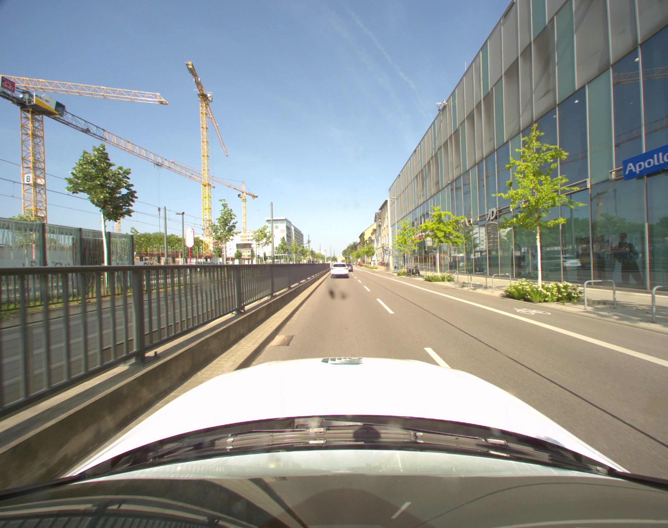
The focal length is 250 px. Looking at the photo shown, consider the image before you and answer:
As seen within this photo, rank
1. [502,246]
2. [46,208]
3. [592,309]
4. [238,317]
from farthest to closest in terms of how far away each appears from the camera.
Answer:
[46,208], [502,246], [592,309], [238,317]

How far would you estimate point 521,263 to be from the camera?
34.3 metres

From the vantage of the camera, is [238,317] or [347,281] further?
[347,281]

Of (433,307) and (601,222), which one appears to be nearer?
(433,307)

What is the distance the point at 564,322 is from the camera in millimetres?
6028

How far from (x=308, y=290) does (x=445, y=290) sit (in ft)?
23.8

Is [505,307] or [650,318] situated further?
[505,307]

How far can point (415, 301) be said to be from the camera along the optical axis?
31.4 ft

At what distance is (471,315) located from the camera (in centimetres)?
697

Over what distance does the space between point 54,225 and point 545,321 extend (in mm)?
15807

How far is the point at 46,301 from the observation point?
1.77m

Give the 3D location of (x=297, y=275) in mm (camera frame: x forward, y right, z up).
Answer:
(11944, -1973, -600)

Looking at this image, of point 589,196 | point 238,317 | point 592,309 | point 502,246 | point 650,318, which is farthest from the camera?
point 502,246

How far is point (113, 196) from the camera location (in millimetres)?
9936

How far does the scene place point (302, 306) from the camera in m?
8.72

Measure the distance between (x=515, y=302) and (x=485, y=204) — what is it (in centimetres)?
1262

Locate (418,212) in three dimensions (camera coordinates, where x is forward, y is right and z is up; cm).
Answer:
(3574, 1147, 709)

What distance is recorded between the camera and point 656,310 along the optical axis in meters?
6.90

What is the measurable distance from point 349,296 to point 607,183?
11816 millimetres

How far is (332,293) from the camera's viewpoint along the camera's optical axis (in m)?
12.4

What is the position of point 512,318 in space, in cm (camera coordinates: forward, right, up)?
(646, 449, -143)

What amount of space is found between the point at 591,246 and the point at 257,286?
14356 millimetres

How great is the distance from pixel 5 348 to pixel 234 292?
11.2 feet
